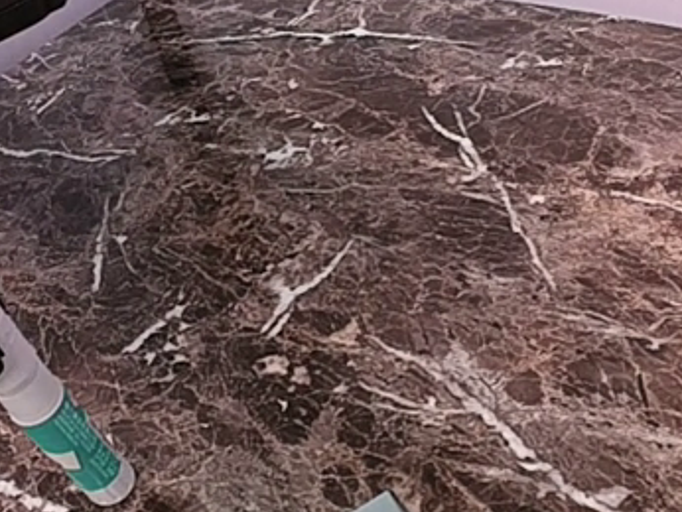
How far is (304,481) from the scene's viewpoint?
0.845 ft

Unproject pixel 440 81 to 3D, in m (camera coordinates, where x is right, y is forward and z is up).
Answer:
(0.068, 0.441, 0.116)

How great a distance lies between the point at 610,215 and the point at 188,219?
0.769ft

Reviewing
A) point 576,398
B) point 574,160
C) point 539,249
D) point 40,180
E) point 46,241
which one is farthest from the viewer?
point 40,180

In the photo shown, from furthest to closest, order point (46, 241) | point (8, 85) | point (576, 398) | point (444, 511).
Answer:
point (8, 85) → point (46, 241) → point (576, 398) → point (444, 511)

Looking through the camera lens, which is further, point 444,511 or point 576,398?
point 576,398

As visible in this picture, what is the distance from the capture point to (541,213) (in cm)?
33.7

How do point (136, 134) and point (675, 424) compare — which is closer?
point (675, 424)

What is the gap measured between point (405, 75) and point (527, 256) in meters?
0.191

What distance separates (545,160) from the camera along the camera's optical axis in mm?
366

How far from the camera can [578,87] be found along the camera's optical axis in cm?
40.9

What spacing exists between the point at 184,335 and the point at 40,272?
12.1 cm

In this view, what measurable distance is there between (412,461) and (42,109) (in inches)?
17.90

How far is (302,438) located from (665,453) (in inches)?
5.71

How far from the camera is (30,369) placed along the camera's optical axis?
20.6 cm

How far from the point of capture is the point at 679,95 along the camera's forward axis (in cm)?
38.5

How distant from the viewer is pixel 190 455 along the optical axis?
274mm

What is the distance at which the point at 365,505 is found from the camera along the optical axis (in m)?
0.243

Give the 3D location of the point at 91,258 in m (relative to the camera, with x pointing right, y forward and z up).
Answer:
(-0.146, 0.378, -0.003)

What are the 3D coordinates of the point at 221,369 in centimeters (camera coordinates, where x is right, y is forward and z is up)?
(-5.4, 30.5, -5.2)

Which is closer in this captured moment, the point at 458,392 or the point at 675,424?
the point at 675,424

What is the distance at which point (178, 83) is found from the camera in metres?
0.517

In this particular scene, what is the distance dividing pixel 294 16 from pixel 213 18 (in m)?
0.085
